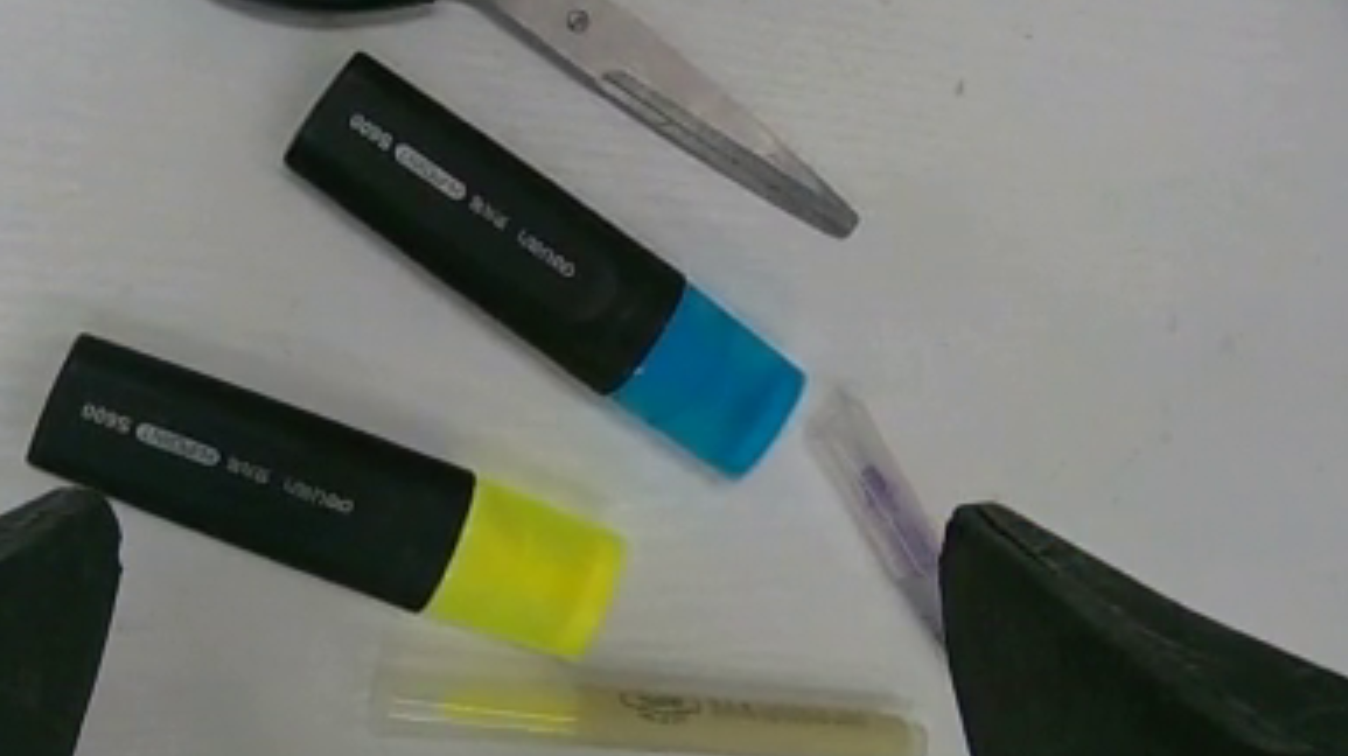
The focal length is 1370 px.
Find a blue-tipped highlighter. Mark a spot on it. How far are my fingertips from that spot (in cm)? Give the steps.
Where the fingertips would meet: pixel (519, 524), depth ≈ 14.9 cm
Blue-tipped highlighter: pixel (400, 162), depth ≈ 23.5 cm
Ahead = object depth - fingertip depth = 23.5 - 14.9 = 8.6 cm
Right of the fingertips ≈ -2.4 cm
Down from the fingertips ≈ -5.2 cm
Distance = √(ahead² + right² + down²) = √(8.6² + (-2.4)² + (-5.2)²) = 10.3 cm
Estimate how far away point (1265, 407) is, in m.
0.320
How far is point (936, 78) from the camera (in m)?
0.282
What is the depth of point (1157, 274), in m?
0.305
